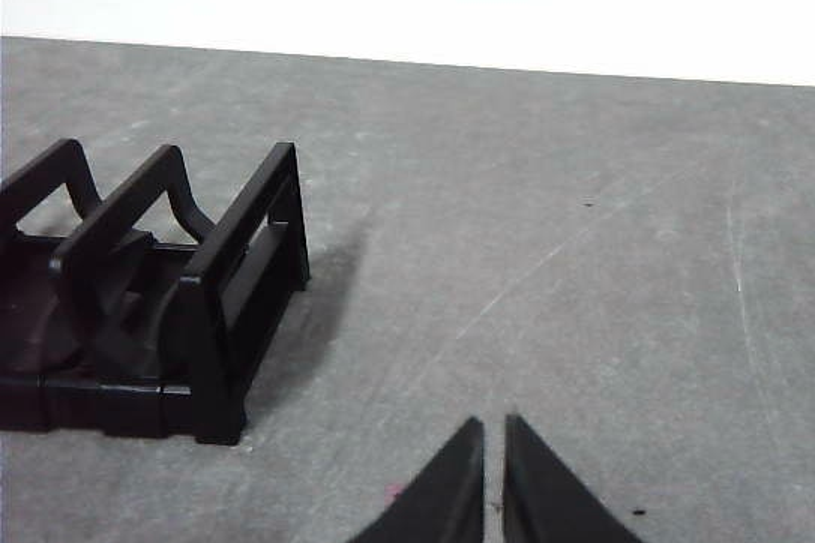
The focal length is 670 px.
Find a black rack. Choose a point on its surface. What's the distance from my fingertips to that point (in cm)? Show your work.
Where the fingertips would meet: at (497, 439), depth: about 12.3 cm
Black rack: at (135, 335), depth: about 27.7 cm
Forward = object depth - fingertip depth = 27.7 - 12.3 = 15.4 cm
Right of the fingertips: about -14.6 cm
Down from the fingertips: about -0.6 cm
Total distance = sqrt(forward^2 + right^2 + down^2) = sqrt(15.4^2 + (-14.6)^2 + (-0.6)^2) = 21.2 cm
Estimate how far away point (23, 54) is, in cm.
64.9
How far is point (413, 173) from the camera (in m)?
0.484
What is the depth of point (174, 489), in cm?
25.0
